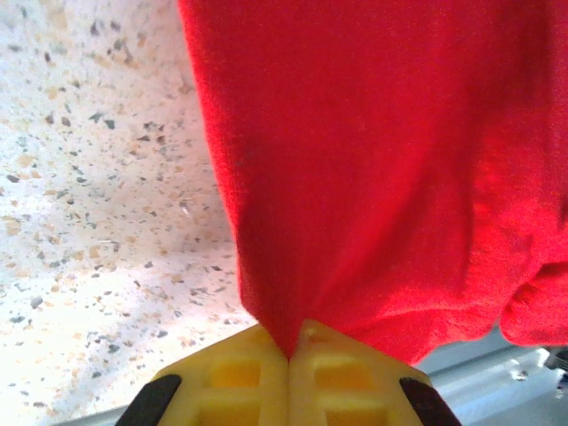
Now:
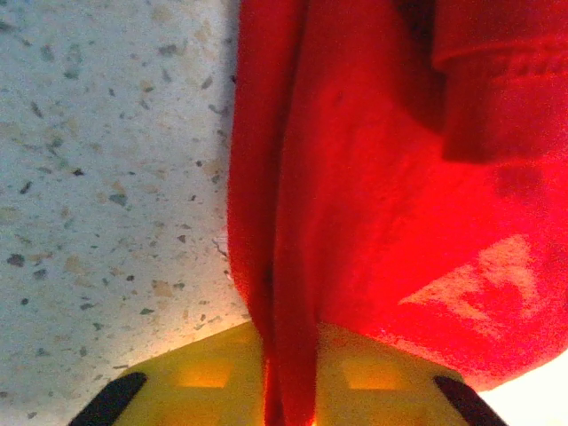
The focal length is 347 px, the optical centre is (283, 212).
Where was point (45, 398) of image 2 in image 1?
out of view
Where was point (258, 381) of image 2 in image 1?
on the gripper
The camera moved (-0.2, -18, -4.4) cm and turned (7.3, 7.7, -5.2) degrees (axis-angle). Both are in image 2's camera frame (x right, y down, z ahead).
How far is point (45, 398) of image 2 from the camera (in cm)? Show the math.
In image 1: out of view, so can't triangulate
Depth by eye ≈ 7.2 cm
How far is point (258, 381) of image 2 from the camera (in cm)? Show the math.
In image 1: it moves with the camera, so can't triangulate
Depth by eye ≈ 6.5 cm
